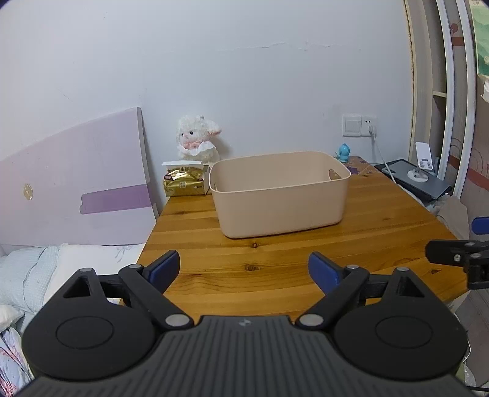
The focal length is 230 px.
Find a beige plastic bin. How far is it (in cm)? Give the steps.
Position in the image: (280, 195)
Edges: (213, 201), (348, 186)
Span in pixels = sqrt((348 - 213)**2 + (201 - 186)**2) = 136 px
True span ~ 26.1 cm
Depth = focal length * true span / span in pixels = 230 * 26.1 / 136 = 44.1 cm
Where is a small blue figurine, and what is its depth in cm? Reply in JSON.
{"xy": [344, 152], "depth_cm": 78.9}
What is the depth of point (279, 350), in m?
0.048
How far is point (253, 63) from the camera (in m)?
0.703
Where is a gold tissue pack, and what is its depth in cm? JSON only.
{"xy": [185, 183], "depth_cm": 65.5}
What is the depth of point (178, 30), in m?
0.623
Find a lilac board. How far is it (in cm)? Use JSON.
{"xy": [76, 183], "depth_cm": 76.5}
